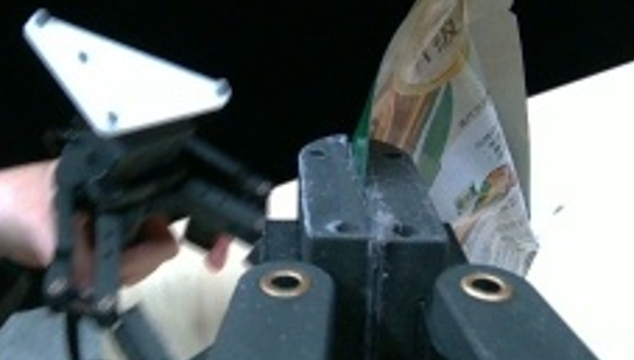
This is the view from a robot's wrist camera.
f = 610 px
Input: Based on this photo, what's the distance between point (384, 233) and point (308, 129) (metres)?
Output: 1.066
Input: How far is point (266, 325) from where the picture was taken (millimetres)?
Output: 64
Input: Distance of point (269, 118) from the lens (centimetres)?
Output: 111.3
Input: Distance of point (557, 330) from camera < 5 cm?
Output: No
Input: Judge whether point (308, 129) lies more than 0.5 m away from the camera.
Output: Yes
